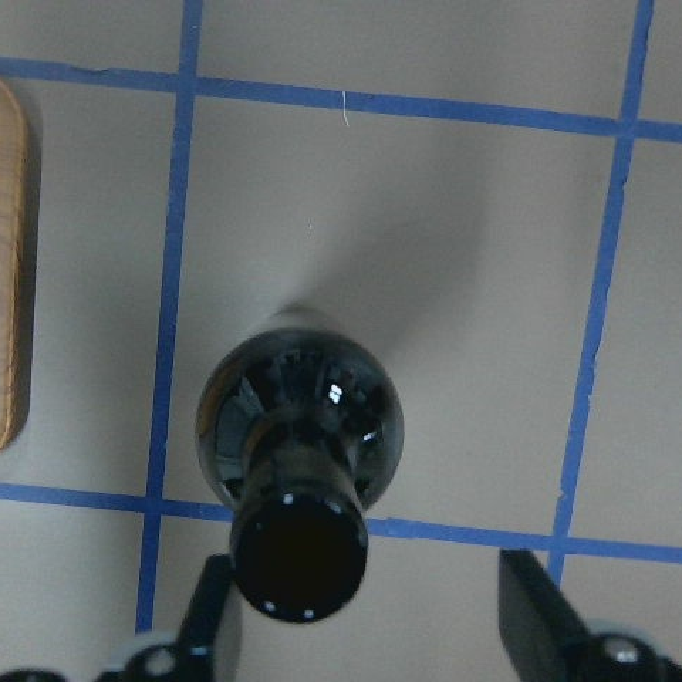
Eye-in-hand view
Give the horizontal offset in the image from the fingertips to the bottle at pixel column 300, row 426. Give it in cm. 2cm to the left
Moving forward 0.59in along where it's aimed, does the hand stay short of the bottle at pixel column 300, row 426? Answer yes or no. Yes
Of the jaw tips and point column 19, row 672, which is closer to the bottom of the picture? Point column 19, row 672
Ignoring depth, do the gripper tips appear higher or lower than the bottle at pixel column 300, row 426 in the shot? Lower
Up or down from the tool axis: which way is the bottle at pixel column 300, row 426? Up
